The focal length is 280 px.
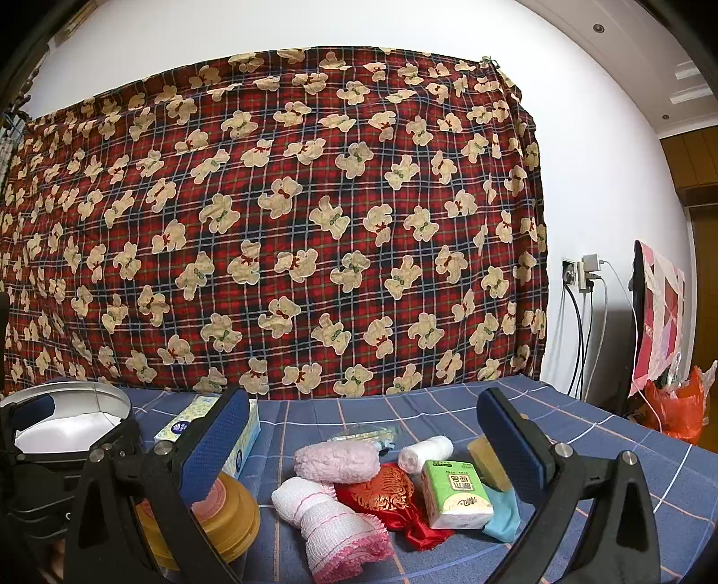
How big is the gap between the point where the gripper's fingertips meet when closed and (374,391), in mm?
418

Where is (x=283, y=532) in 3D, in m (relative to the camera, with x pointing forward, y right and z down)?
(0.170, -0.067, 0.188)

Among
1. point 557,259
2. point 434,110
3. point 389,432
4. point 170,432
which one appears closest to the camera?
point 170,432

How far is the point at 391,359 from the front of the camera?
0.53 meters

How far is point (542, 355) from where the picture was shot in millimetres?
585

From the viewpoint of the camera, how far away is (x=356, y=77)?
455 millimetres

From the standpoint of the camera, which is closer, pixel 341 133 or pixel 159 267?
pixel 159 267

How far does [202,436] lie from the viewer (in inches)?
2.74

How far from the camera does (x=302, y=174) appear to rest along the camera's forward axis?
435 mm

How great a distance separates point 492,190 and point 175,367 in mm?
767

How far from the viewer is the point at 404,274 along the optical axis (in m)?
0.52

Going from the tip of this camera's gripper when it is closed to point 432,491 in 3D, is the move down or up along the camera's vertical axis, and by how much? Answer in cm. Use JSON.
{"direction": "down", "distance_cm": 10.9}

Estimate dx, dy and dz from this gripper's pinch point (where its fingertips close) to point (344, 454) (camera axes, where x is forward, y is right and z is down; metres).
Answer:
(0.078, -0.016, 0.084)

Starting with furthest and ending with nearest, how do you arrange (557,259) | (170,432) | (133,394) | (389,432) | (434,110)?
(557,259), (434,110), (133,394), (389,432), (170,432)

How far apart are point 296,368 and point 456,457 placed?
31.7 centimetres

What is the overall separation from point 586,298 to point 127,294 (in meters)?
1.18

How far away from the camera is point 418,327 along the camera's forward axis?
0.53 metres

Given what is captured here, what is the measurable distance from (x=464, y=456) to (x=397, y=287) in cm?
32.5

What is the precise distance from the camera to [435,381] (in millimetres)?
552

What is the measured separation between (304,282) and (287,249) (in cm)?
6.4

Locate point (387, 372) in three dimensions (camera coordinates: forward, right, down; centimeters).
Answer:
(53.0, 4.9, 12.3)

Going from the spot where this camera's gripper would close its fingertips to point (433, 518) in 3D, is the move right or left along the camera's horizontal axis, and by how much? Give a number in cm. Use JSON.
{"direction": "right", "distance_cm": 5.3}

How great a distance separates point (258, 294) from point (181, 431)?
0.885 feet

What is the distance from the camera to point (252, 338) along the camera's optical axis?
45.6cm

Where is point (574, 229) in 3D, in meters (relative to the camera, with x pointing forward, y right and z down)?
(0.640, 0.657, -0.247)

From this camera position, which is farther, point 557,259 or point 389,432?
point 557,259

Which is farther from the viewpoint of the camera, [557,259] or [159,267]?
[557,259]
